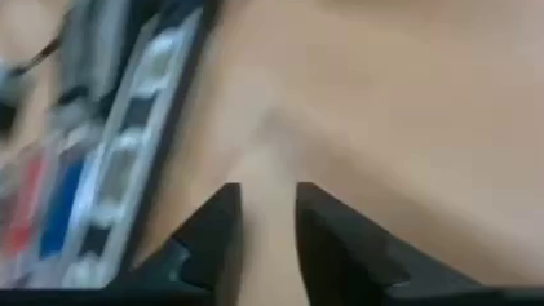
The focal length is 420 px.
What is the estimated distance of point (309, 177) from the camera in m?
0.152

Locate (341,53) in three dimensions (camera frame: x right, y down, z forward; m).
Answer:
(0.026, -0.038, 0.159)

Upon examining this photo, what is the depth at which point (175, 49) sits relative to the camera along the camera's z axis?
19.8 centimetres

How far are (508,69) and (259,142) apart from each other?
8.9cm

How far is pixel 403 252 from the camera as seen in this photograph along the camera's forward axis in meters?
0.072

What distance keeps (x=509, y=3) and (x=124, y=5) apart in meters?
0.182

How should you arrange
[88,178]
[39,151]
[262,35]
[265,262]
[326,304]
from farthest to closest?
[39,151]
[88,178]
[262,35]
[265,262]
[326,304]

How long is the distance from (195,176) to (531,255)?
0.126 m

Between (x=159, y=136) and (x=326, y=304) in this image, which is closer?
(x=326, y=304)

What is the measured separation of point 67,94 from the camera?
0.245m

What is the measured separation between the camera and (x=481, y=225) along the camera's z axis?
0.117 m

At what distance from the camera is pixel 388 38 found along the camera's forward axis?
0.149 m

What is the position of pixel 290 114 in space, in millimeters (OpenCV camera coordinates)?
(7, -15, 165)

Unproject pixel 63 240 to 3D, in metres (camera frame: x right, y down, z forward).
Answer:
(-0.108, 0.046, 0.214)

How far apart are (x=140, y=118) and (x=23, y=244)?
12.4 cm

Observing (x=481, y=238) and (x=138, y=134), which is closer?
(x=481, y=238)

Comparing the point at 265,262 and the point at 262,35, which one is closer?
the point at 265,262

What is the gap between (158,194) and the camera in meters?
0.198

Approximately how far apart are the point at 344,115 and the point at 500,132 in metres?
0.049

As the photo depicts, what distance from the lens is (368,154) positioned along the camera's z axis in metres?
0.141

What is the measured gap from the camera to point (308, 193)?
0.328ft

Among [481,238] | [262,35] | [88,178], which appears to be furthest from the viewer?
[88,178]

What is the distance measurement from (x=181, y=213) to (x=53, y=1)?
0.945 ft
